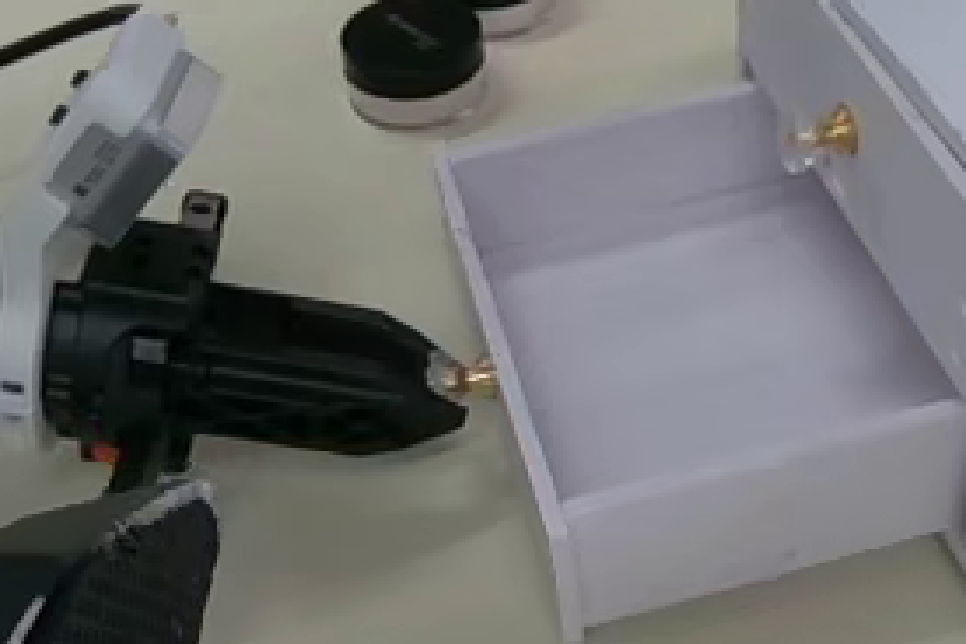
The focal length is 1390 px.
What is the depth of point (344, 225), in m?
0.459
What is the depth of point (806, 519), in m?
0.334
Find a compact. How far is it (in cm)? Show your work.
Pixel: (411, 54)
Opposite edges: (344, 69), (483, 54)
Apparent size = √((483 − 344)² + (69 − 54)²) = 140 px
True size ≈ 4.9 cm
Depth = focal length × true size ÷ apparent size = 1390 × 4.9 ÷ 140 = 48.7 cm
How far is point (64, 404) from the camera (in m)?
0.346
